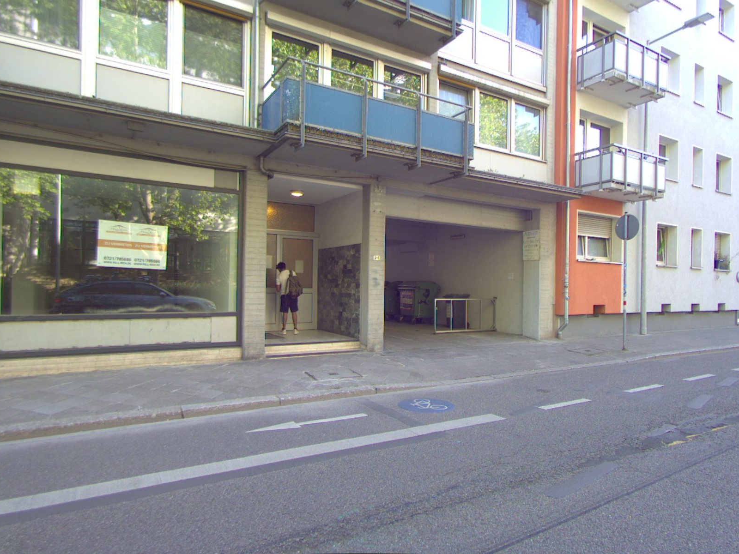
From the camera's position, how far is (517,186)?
10.7 m

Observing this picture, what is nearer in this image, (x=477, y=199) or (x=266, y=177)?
(x=266, y=177)

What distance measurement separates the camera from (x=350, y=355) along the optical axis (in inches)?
341

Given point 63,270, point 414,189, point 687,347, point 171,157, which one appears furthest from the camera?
point 63,270

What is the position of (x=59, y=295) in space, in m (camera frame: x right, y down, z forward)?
(-12.53, 0.71, 18.30)

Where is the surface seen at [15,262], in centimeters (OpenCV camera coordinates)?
(-831, -31, 1062)

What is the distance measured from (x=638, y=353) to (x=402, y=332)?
215 inches

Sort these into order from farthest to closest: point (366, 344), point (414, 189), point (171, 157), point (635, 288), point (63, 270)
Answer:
point (63, 270) > point (635, 288) > point (414, 189) > point (366, 344) > point (171, 157)

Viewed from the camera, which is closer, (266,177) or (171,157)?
(171,157)

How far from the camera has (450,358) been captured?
29.4 feet

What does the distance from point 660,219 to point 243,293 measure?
13.7m

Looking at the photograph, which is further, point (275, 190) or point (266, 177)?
point (275, 190)

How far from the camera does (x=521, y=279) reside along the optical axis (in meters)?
12.6

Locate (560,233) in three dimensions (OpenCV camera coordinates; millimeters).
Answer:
(5165, -1135, 12310)

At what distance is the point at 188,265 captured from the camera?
509 inches

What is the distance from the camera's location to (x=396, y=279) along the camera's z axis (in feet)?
54.6

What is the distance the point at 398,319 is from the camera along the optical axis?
1600 cm

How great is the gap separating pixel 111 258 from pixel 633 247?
46.1 feet

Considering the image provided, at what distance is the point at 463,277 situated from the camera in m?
14.8

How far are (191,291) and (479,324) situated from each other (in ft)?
27.8

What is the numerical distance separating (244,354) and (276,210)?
13.5ft

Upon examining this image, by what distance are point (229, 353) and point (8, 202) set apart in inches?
278

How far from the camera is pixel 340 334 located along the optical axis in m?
10.0
